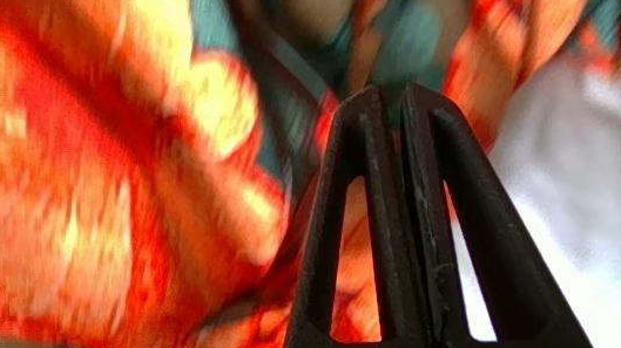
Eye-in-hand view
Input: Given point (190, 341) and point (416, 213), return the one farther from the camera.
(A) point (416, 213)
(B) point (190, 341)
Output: B
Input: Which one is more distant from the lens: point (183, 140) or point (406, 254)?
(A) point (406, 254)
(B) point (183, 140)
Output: B
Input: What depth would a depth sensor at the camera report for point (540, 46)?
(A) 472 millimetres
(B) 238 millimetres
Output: B
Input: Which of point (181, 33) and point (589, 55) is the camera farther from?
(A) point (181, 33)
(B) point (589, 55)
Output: B
